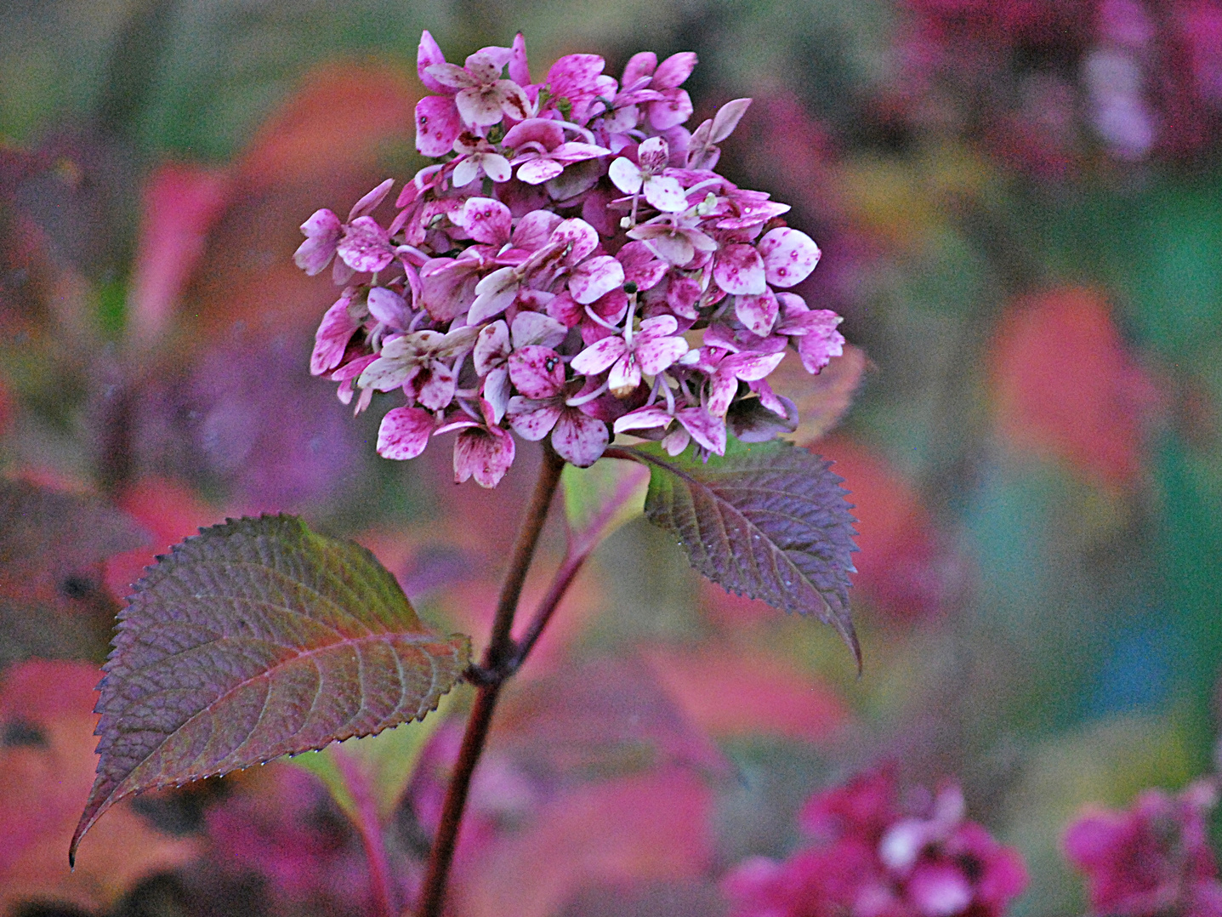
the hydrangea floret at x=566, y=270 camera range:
28.4 centimetres
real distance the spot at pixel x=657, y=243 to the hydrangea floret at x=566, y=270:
1.9 centimetres
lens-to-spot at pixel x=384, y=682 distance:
28.6 centimetres
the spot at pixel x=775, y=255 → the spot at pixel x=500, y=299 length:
6.0 centimetres
